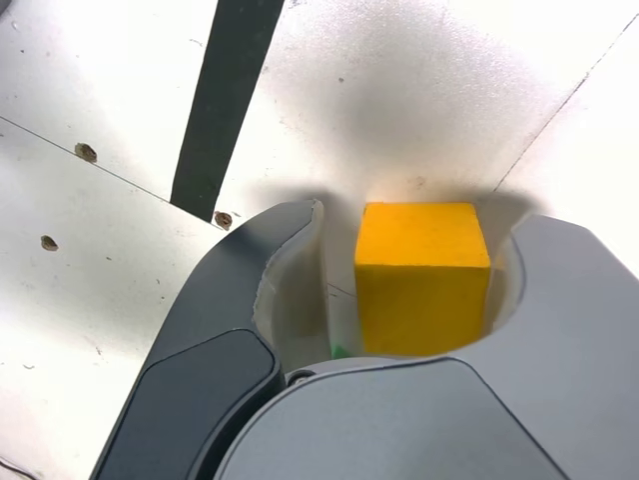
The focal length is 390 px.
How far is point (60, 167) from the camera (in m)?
0.173
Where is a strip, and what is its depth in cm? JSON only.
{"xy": [225, 99], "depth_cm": 14.1}
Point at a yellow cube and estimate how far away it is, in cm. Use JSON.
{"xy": [420, 275], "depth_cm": 11.6}
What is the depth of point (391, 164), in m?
0.142
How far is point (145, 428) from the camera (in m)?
0.061
